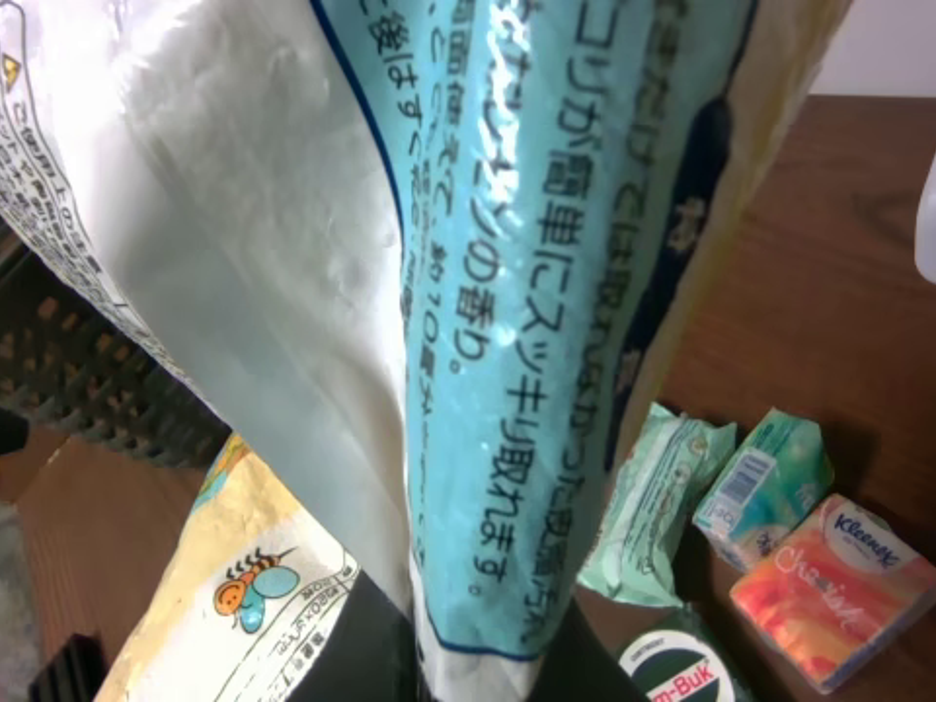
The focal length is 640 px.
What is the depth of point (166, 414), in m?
0.557
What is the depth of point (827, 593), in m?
0.281
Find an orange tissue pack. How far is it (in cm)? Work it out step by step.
Location: (845, 585)
Opposite edges: (777, 648), (894, 537)
Size in the image = sqrt((894 - 777)^2 + (648 - 537)^2) = 161 px
Physical size ≈ 7.3 cm
Depth = focal length * physical size / size in the image = 640 * 7.3 / 161 = 29.0 cm
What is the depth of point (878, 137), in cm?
44.1
